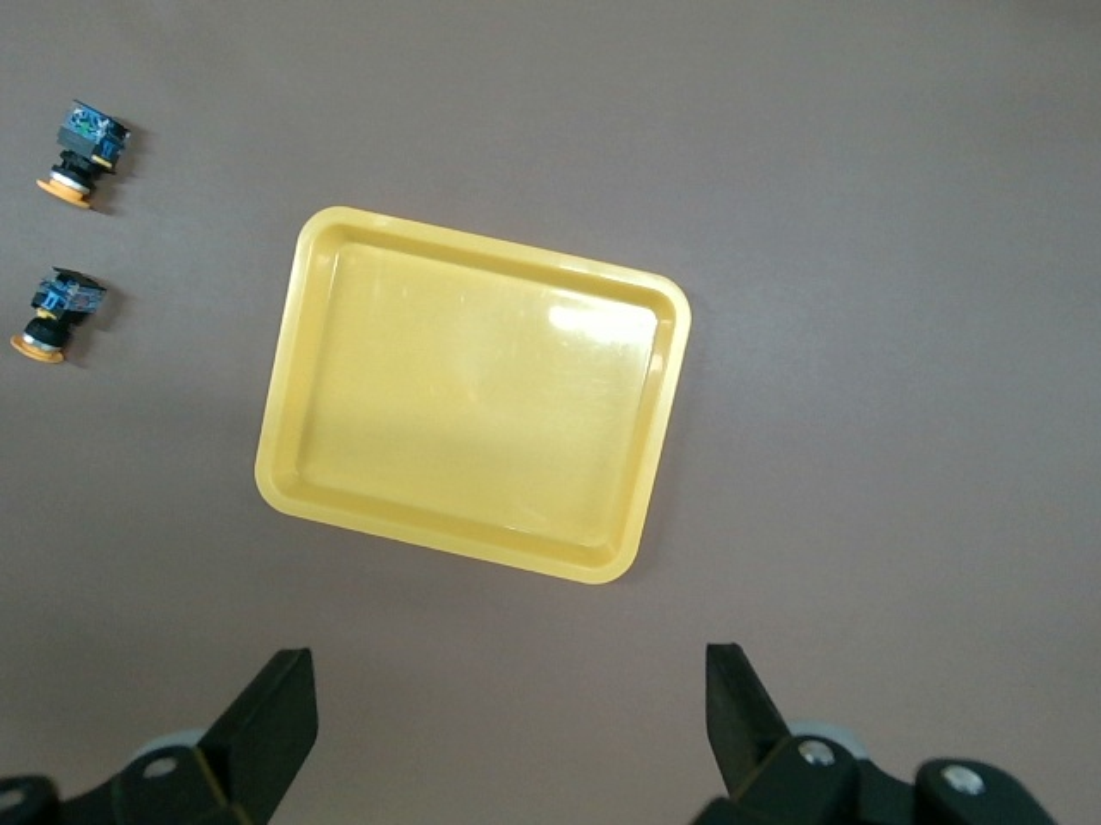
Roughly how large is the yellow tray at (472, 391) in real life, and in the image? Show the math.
Real size ≈ 33.1 cm
Edges: (277, 353), (663, 437)
Size in the image = √((663 - 277)² + (437 - 353)²) = 395 px
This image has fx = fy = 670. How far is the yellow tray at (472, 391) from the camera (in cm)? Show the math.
Depth = focal length · real size / size in the image = 670 · 33.1 / 395 = 56.1 cm
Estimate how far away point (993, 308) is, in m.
0.55
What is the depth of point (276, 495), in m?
0.56
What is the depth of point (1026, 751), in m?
0.58
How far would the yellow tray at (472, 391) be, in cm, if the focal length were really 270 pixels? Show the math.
Depth = focal length · real size / size in the image = 270 · 33.1 / 395 = 22.6 cm
